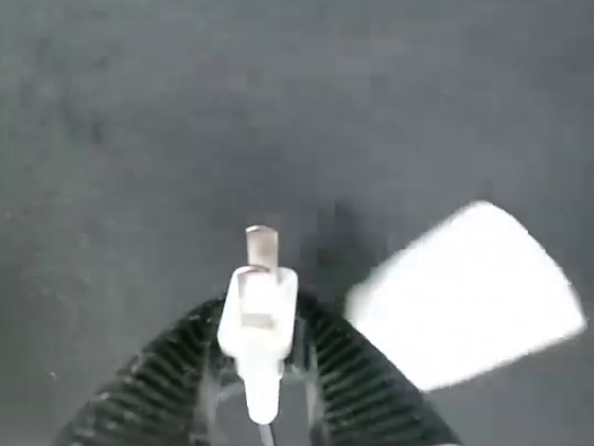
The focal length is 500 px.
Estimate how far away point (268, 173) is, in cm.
12.4
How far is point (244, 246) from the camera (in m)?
0.138
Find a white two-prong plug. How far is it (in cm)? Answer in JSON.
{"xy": [258, 342], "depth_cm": 11.5}
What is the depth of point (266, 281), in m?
0.118
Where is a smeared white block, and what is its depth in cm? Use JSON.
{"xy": [464, 299], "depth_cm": 14.1}
